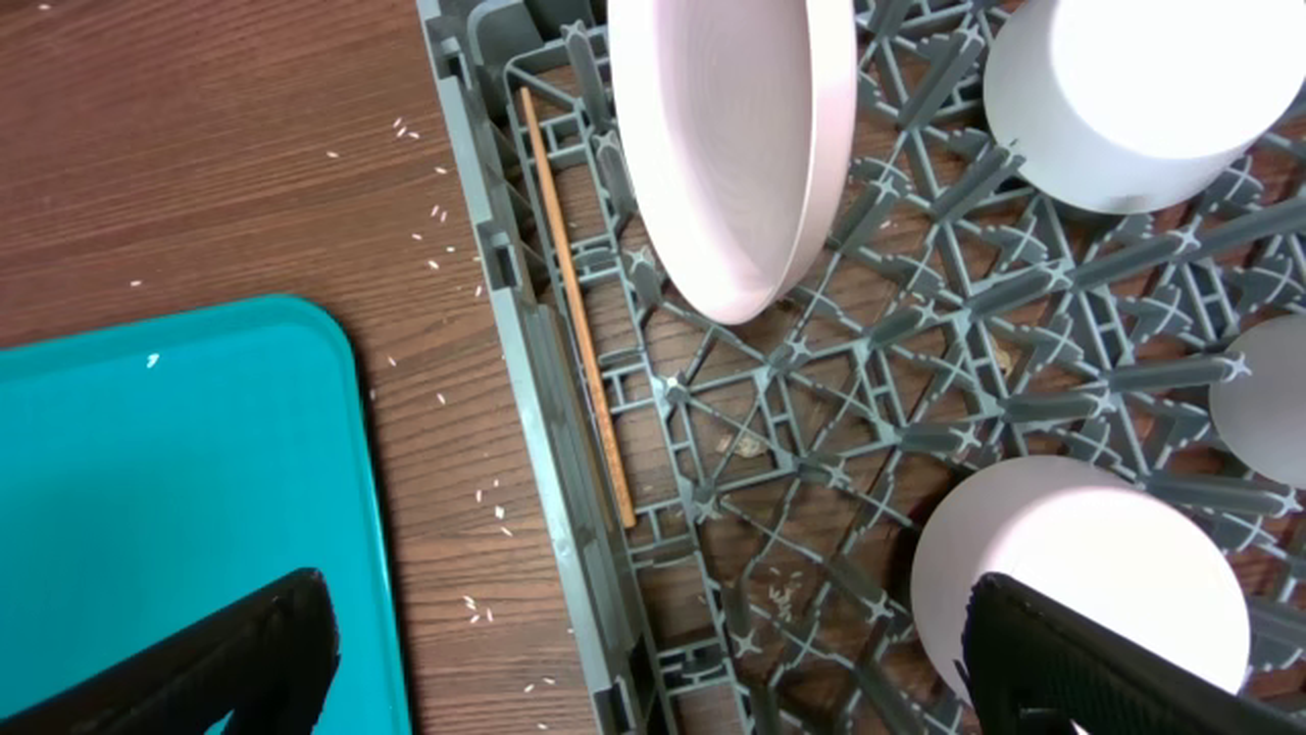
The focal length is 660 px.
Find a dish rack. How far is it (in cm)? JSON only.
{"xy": [1005, 325], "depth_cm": 32.7}
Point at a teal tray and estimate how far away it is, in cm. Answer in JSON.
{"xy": [188, 486], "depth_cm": 37.4}
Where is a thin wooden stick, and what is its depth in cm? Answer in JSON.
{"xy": [527, 105], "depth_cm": 35.7}
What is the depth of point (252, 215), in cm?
39.0
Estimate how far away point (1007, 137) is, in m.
0.303
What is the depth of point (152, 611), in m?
0.368
